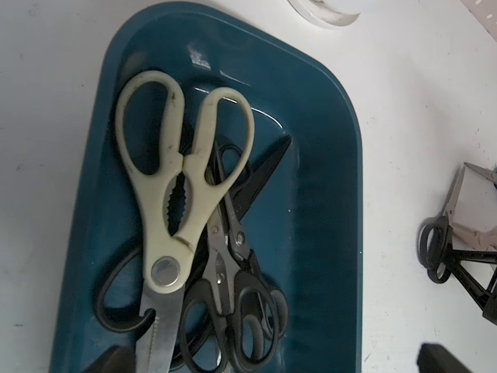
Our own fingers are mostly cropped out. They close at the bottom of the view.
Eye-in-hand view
1. Compute the distance along the gripper's forward axis from the finger tips to the cream-handled shears at <168, 214>. [millimetres]
104 millimetres
2. Lateral shift needed to align the end effector with the cream-handled shears at <168, 214> (millimetres)?
Left: 68 millimetres
